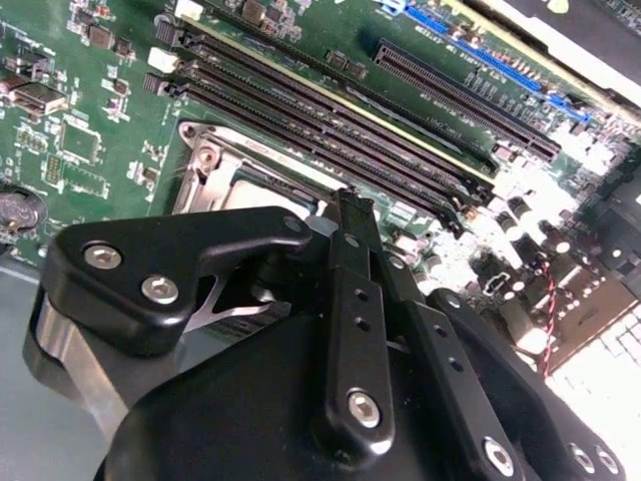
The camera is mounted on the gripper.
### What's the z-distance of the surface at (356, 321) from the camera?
0.084 m.

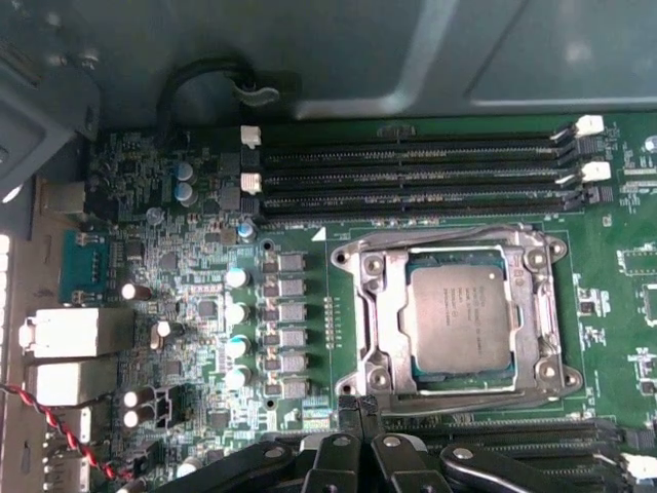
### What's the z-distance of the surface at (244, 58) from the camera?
0.147 m.

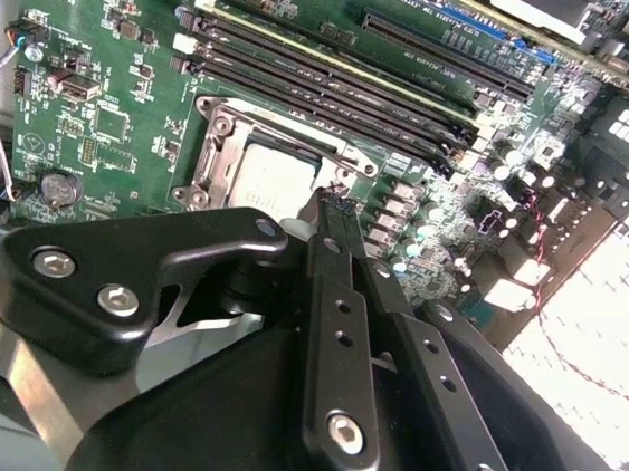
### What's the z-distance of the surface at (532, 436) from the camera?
0.089 m.

